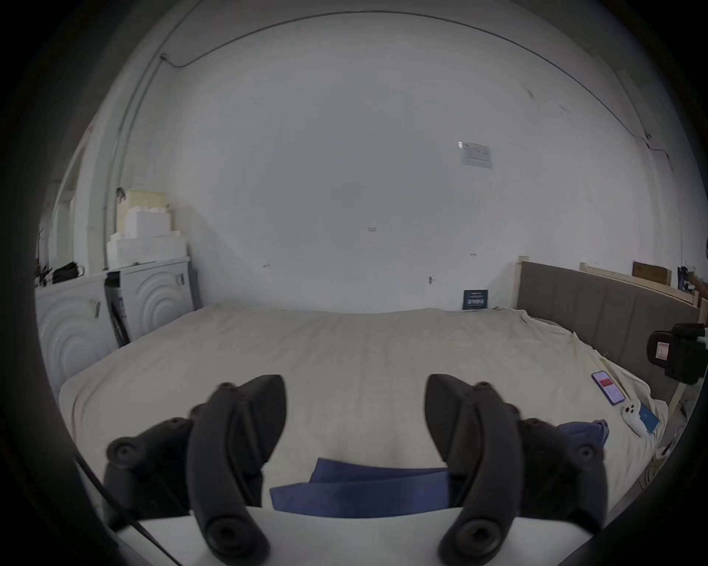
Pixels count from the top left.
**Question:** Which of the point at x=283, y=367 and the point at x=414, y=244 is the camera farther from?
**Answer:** the point at x=414, y=244

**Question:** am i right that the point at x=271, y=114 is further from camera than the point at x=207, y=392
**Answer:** yes

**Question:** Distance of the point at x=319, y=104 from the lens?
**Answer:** about 99.2 cm

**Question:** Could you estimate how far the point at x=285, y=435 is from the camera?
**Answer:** about 33.8 cm

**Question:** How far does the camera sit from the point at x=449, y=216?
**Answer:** about 107.7 cm

